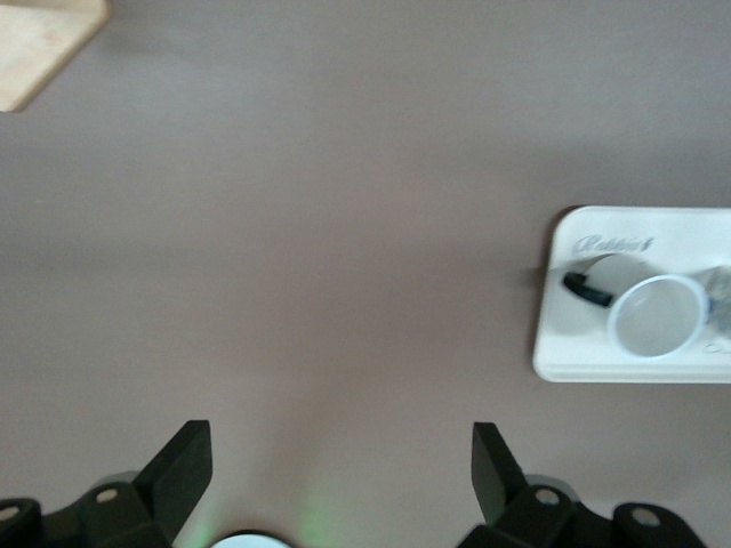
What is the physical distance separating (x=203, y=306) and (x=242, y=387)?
0.118m

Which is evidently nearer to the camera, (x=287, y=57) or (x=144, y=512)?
(x=144, y=512)

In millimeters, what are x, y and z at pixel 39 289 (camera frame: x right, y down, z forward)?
(-388, 12, 516)

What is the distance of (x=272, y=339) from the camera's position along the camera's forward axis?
0.540m

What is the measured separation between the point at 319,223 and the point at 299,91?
13.6 cm

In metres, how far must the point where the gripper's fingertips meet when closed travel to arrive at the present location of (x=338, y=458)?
0.477

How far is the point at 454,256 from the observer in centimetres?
50.6

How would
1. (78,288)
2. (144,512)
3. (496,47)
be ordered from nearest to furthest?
(144,512) → (496,47) → (78,288)

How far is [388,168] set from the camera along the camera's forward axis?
18.55 inches

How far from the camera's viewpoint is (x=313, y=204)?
1.588ft

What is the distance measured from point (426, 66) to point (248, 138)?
195 millimetres

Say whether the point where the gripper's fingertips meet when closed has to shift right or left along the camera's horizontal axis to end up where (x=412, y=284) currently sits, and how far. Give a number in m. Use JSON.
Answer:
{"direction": "right", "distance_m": 0.061}

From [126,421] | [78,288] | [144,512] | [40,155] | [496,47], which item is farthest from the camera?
[126,421]

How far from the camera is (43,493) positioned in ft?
2.039

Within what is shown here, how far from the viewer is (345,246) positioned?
500 mm

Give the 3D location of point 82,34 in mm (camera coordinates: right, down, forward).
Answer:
(-273, -233, 419)

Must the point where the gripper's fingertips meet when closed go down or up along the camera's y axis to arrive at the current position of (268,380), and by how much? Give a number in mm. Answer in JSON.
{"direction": "down", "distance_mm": 67}

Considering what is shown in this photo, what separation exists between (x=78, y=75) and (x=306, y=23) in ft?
0.770

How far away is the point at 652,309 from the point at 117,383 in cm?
65.4

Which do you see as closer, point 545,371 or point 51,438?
point 545,371

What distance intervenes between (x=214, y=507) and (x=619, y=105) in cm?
72.2

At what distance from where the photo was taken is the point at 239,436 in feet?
1.935

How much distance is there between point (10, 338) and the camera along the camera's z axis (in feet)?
1.763

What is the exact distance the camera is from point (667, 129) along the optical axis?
45.9cm

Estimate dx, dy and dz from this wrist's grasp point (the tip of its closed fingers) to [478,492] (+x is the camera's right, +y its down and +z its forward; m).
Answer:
(0.045, 0.007, -0.022)

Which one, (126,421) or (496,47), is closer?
(496,47)

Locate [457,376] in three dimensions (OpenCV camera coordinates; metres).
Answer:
(0.112, 0.123, 0.560)
